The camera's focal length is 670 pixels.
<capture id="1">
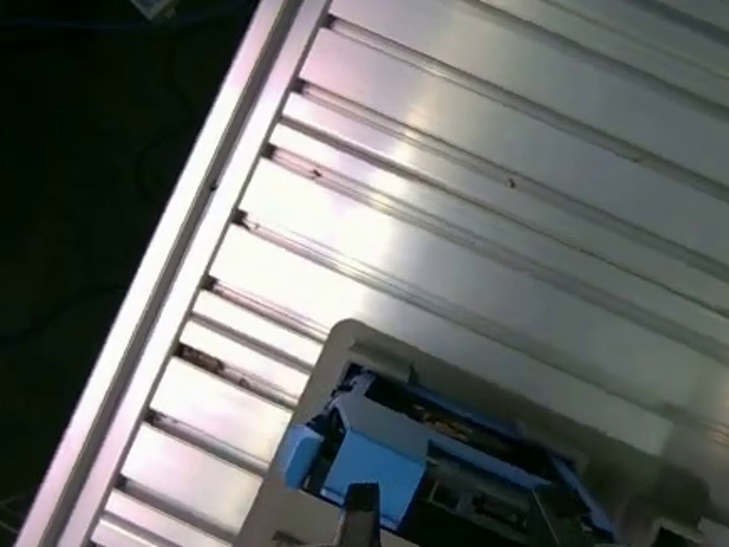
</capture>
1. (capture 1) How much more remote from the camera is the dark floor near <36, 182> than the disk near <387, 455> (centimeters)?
roughly 105.3 cm
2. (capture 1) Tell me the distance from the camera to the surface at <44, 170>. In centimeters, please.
roughly 125.3 cm
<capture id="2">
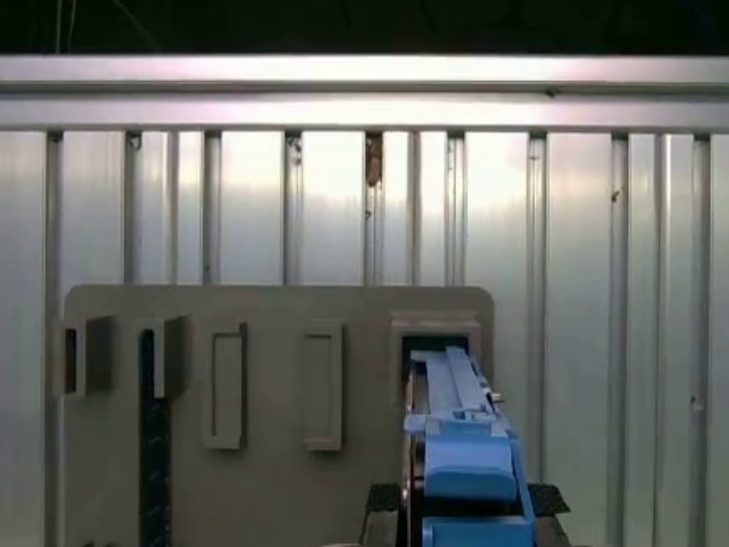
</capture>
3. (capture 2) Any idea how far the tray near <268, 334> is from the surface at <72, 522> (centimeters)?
roughly 13.4 cm
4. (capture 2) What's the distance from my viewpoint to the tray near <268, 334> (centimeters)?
roughly 31.9 cm
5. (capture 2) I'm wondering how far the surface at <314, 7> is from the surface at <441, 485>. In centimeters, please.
roughly 114.7 cm
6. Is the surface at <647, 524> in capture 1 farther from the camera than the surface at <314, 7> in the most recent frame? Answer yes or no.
no
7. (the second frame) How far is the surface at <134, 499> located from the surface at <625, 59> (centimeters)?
roughly 30.5 cm
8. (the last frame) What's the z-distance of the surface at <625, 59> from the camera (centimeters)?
roughly 30.8 cm
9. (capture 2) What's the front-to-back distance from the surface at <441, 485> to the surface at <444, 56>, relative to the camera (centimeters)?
roughly 18.6 cm
